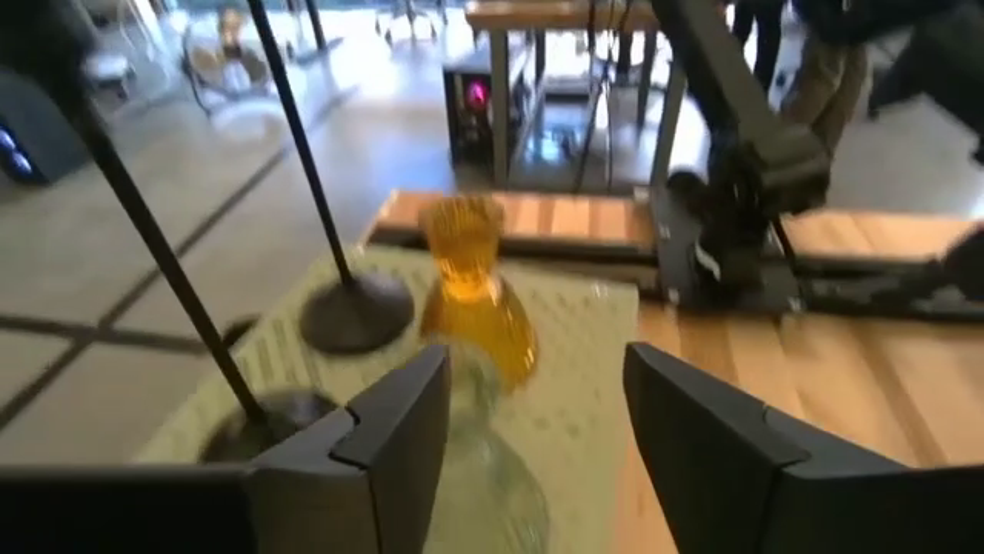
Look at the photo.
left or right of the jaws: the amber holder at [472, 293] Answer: Left
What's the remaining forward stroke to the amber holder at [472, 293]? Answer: About 12.5 cm
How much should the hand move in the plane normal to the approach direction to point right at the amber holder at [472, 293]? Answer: 2.1 cm left; 3.0 cm down
